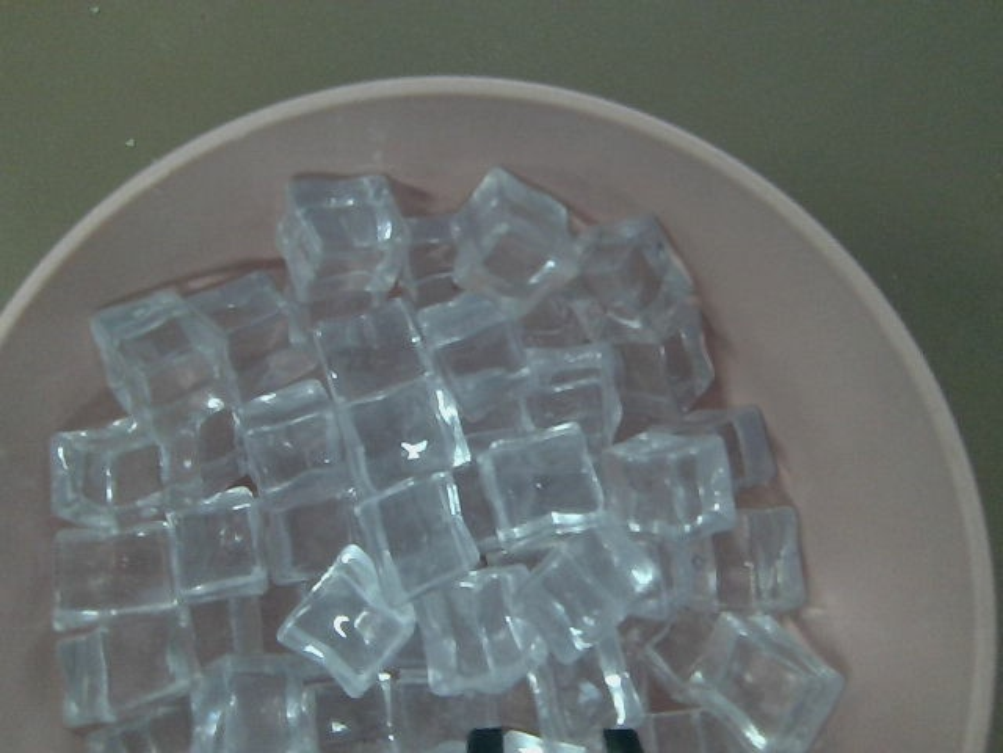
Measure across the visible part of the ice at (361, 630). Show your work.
Real span ≈ 2.4 cm
Edge pixels: (313, 589), (393, 657)
Span in the image = √((393 - 313)² + (657 - 589)²) = 105 px
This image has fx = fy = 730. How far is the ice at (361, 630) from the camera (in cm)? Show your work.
Distance = focal length · real span / span in the image = 730 · 2.4 / 105 = 16.7 cm
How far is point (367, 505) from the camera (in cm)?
17.0
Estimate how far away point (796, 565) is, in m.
0.177
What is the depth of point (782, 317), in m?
0.164
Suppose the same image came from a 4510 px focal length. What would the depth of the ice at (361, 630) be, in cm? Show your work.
Distance = focal length · real span / span in the image = 4510 · 2.4 / 105 = 103.1 cm
